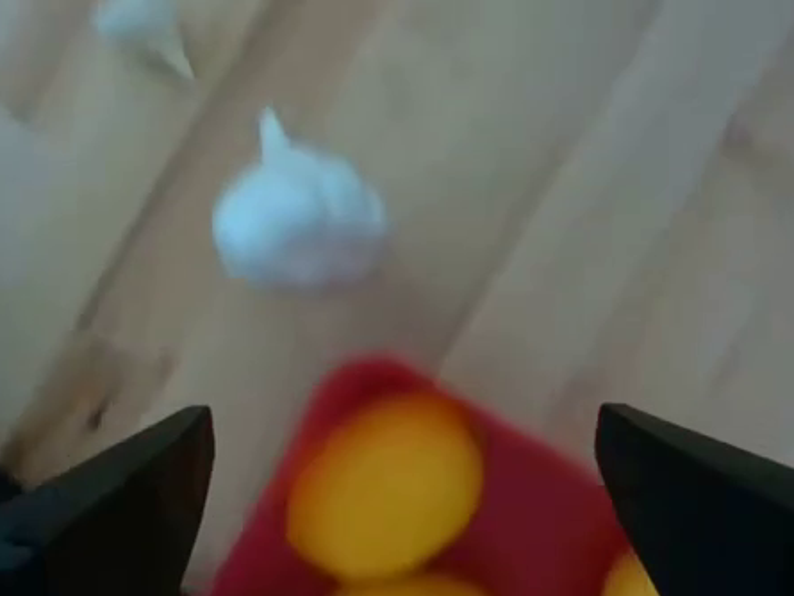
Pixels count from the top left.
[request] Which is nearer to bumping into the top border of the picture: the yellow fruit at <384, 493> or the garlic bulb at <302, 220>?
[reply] the garlic bulb
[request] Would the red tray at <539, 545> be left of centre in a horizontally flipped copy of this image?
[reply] yes
